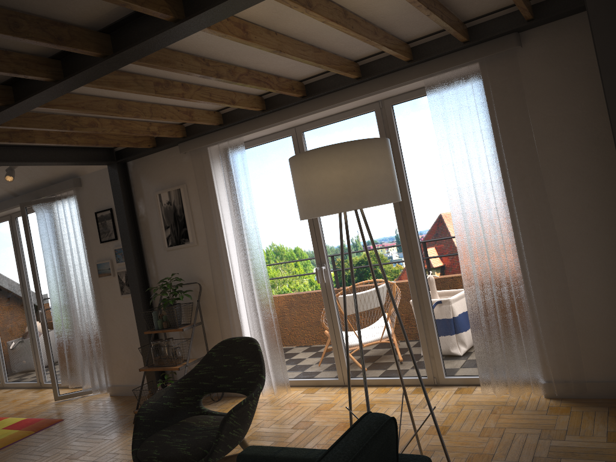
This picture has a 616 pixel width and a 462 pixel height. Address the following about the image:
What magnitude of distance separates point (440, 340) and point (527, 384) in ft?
2.34

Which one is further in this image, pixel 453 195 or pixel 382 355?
pixel 382 355

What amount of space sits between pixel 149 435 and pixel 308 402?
1.67 m

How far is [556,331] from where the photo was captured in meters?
3.41

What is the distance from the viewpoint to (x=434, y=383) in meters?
4.11

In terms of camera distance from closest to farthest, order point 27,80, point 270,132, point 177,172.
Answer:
point 27,80, point 270,132, point 177,172

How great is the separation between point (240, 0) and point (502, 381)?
292 cm

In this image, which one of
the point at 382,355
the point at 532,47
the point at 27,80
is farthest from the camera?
the point at 382,355

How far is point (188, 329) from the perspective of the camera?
16.7 ft

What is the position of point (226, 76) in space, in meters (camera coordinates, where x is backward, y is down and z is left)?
(-3.28, -0.81, 0.50)

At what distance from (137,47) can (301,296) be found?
2.81 m

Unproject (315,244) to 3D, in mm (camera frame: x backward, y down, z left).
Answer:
(-4555, 309, -64)

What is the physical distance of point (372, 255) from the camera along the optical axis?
4.31 metres

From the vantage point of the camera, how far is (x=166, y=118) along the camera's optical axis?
3.97 m

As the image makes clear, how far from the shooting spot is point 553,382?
3381 mm

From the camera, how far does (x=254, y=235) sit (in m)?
4.59

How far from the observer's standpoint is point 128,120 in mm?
4217

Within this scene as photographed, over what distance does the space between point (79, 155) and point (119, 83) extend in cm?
212

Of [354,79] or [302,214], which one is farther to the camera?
[354,79]

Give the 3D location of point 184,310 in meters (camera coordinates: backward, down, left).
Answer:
(-5.09, 0.98, 1.17)

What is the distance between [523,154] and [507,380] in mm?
1509

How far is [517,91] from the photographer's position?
341 cm

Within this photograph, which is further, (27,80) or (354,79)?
(354,79)
